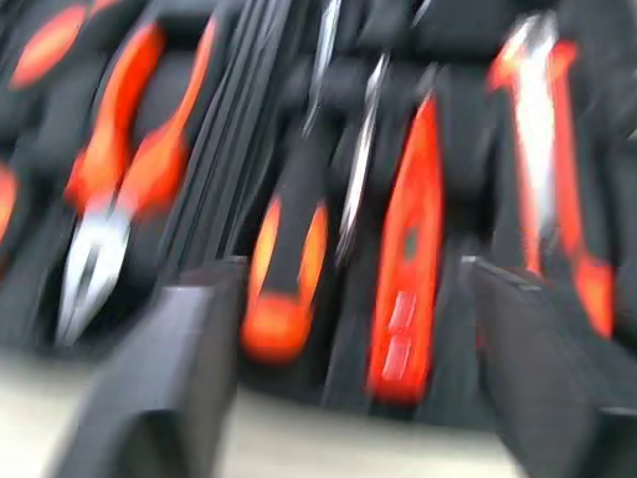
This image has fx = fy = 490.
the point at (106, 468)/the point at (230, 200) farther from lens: The point at (230, 200).
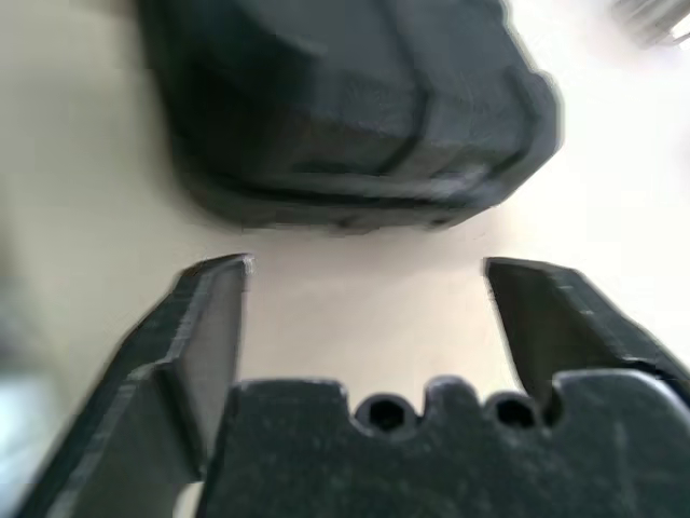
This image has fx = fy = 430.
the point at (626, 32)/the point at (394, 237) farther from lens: The point at (626, 32).
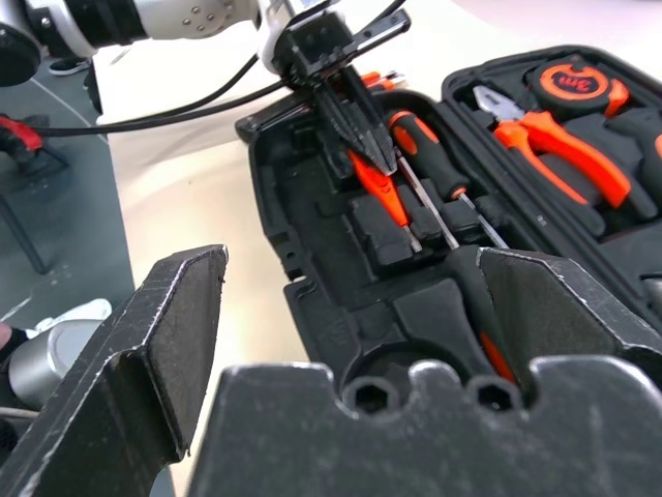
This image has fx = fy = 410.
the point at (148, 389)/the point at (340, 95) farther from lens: The point at (340, 95).
